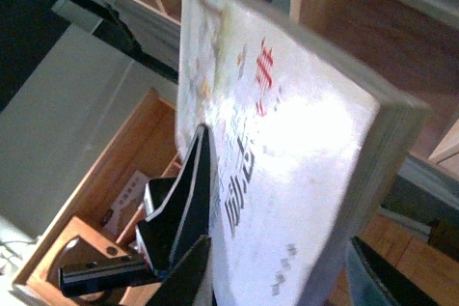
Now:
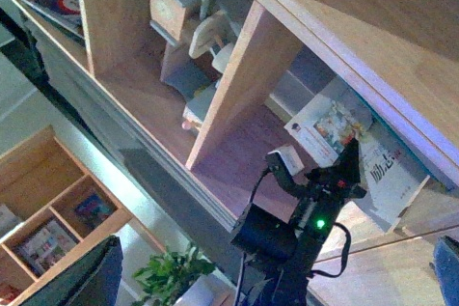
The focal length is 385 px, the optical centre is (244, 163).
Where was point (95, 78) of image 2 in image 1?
[168, 15]
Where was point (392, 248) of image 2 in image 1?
out of view
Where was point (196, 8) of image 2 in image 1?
out of view
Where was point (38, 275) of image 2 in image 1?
hidden
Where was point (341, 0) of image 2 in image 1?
out of view
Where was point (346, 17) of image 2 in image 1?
out of view
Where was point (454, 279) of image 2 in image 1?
on the gripper
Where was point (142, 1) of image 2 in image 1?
out of view
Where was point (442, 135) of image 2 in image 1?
out of view
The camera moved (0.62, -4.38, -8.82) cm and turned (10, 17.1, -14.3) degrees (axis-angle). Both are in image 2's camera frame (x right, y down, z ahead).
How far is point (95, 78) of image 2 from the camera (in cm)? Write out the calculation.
In image 1: (168, 15)
Lens distortion: small
Corrected for the turn = (168, 15) rotated by (-10, -17.1, 14.3) degrees = (81, 49)
Parallax in y = 49 - 78 = -29 px
Pixels from centre = 49 - 163 = -114 px
Depth = (focal length · move down - pixels from centre · move ahead) / parallax = (385 · (-4.38) - (-114) · (-8.82)) / (-29) = (-1686.3 - 1005.48) / (-29) = -2691.78 / (-29) = 92.8 cm
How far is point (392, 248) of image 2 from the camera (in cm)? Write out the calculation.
In image 1: out of view, so can't triangulate
Estimated depth ≈ 56.7 cm
